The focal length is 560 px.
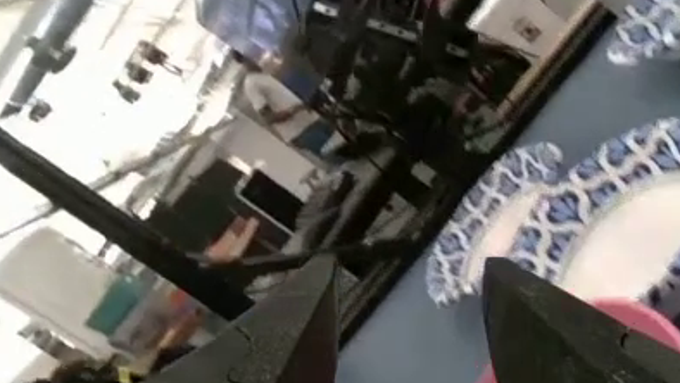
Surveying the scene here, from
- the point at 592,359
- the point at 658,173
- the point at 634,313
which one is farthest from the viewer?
the point at 658,173

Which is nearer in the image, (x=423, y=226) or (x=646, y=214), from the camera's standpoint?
(x=646, y=214)

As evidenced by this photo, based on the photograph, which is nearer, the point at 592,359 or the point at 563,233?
the point at 592,359

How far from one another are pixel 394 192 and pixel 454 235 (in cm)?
69.2

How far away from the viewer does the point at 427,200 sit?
854mm

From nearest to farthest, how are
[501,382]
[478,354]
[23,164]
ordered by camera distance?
[501,382]
[478,354]
[23,164]

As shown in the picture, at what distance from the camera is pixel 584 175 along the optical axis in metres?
0.434

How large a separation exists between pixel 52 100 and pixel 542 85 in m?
4.139

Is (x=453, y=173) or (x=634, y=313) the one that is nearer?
(x=634, y=313)

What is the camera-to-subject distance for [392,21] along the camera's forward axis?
0.628m

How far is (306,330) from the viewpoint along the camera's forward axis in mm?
73

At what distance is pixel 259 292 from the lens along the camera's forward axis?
90.1cm

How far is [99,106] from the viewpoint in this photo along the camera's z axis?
417.6 cm

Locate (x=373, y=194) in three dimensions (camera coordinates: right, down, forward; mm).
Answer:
(82, 6, 1319)

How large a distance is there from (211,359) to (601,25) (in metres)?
0.809

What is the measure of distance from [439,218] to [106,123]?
12.801 ft

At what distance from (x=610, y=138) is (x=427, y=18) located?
0.243m

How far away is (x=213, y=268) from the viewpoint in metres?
0.817

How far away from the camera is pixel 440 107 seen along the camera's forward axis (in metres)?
0.759

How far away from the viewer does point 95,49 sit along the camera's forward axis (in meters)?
4.130

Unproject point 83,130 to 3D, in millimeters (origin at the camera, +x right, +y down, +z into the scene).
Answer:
(-1905, -458, 4166)

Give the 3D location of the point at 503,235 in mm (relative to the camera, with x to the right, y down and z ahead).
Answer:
(170, 46, 570)

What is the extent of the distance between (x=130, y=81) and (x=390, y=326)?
3.992m
